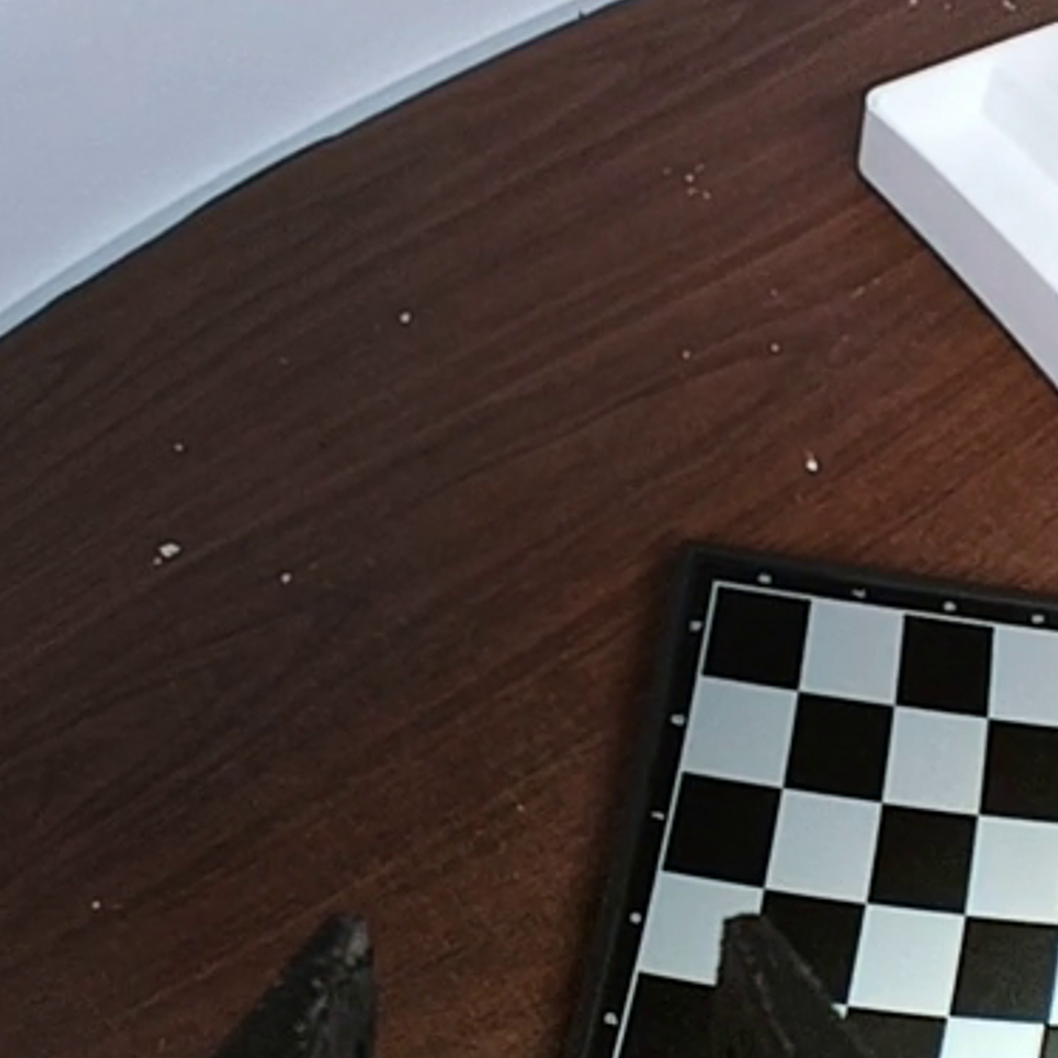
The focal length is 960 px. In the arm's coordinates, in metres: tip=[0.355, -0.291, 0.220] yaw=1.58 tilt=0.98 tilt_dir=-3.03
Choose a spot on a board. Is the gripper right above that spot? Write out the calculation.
Board: at (994, 806)
Where the gripper would land: (635, 974)
Error right in the image ≈ 0.114 m
Error up in the image ≈ 0.042 m
Image right, in the arm's axes = (cos(yaw), sin(yaw)) = (cos(1.58), sin(1.58)) = (-0.009, 1.000)
Image up, in the arm's axes = (-sin(yaw), cos(yaw)) = (-1.000, -0.009)
Move = error right × image right + error up × image up = 0.114 × (-0.009, 1.000) + 0.042 × (-1.000, -0.009) = (-0.043, 0.114) m
Goal = tip + move = (0.355, -0.291) + (-0.043, 0.114) = (0.312, -0.177) m
Distance to move = √((-0.043)² + 0.114²) = 0.122 m
Lined up (within 0.02 m)? 0.122 ≥ 0.02, so no
